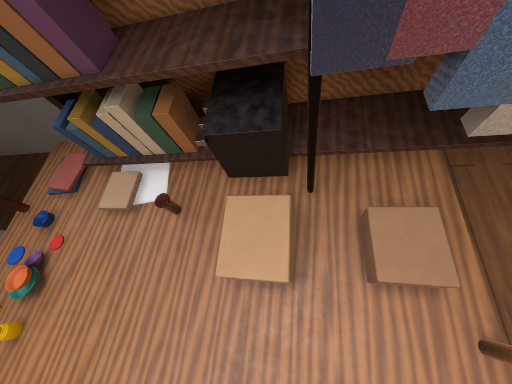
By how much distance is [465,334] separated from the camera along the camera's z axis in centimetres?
66.0

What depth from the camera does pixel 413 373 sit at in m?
0.648

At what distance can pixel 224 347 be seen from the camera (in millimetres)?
780

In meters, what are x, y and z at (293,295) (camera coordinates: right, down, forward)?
(0.141, 0.390, 0.804)

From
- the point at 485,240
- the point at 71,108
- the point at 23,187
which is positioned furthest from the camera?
the point at 23,187

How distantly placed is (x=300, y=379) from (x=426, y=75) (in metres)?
1.240

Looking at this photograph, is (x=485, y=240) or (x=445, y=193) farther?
(x=485, y=240)

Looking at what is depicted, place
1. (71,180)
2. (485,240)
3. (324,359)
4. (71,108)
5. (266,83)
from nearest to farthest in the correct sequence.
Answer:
(324,359)
(266,83)
(71,108)
(71,180)
(485,240)

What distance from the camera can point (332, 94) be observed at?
3.280ft

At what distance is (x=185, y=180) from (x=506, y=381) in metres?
1.347

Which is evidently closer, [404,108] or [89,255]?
[404,108]

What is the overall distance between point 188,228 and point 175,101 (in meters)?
0.563

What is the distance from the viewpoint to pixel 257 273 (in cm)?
69.2

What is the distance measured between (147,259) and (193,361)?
46.3 cm

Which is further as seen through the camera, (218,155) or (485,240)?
(485,240)

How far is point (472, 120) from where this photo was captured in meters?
0.525

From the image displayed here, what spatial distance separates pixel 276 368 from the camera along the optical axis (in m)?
0.723

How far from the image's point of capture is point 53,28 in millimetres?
572

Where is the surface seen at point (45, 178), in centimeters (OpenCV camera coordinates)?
(-136.3, -8.7, 138.2)

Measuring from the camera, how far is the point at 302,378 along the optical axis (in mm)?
698

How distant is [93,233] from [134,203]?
26.0cm

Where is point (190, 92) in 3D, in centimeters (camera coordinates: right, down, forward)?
(-32.4, -49.3, 105.7)

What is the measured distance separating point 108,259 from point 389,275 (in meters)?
1.190
